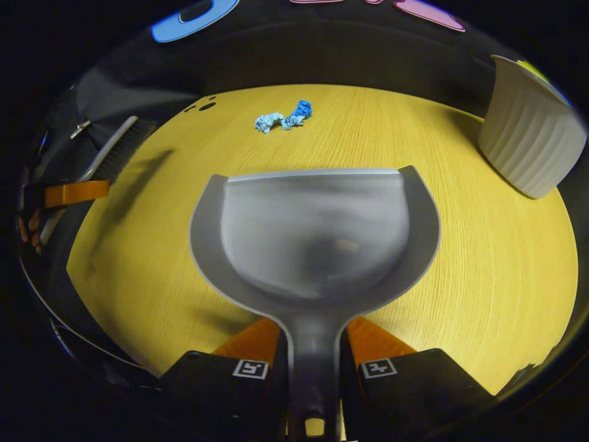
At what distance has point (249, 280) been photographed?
0.507 feet

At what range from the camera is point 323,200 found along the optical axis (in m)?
0.173

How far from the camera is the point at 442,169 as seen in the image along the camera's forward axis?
20.5cm

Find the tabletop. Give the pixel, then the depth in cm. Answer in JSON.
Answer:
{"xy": [470, 257], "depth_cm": 14.0}

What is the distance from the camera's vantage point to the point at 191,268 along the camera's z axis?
0.192 metres

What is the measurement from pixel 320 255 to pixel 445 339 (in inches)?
5.85

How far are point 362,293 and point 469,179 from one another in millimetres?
232

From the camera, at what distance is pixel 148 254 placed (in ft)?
0.701

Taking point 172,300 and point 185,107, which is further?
point 185,107

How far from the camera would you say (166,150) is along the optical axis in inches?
13.76

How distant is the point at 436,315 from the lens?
12.1 cm

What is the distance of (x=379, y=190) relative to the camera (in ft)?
0.556

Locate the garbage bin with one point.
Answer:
(530,129)

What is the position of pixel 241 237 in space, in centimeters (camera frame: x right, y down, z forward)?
(-4.7, 1.7, 17.2)

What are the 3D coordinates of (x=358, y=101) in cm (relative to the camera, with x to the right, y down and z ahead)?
(12.5, -27.9, 32.6)

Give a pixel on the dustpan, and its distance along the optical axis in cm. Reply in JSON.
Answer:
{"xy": [315, 232], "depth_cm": 16.6}

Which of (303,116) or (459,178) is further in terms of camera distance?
(303,116)

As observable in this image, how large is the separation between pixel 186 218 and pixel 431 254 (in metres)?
0.263

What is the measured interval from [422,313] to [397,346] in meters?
0.075

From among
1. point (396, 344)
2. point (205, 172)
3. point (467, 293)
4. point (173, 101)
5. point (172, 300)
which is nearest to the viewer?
point (396, 344)
